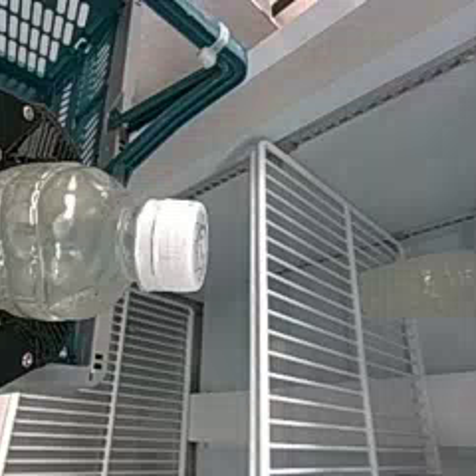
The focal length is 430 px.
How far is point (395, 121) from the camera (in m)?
0.41
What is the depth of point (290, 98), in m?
0.39
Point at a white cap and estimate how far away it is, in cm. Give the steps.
Pixel: (173, 225)
Opposite edges: (171, 201), (171, 290)
Apparent size = 290 - 201 = 89 px
True size: about 2.9 cm
Distance from the camera = focal length * true size / apparent size = 430 * 2.9 / 89 = 14.0 cm
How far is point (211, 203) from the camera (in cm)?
54.9
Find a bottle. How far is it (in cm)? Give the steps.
Pixel: (26, 240)
Opposite edges: (33, 165), (33, 318)
Apparent size = 318 - 165 = 153 px
True size: about 4.9 cm
Distance from the camera = focal length * true size / apparent size = 430 * 4.9 / 153 = 13.8 cm
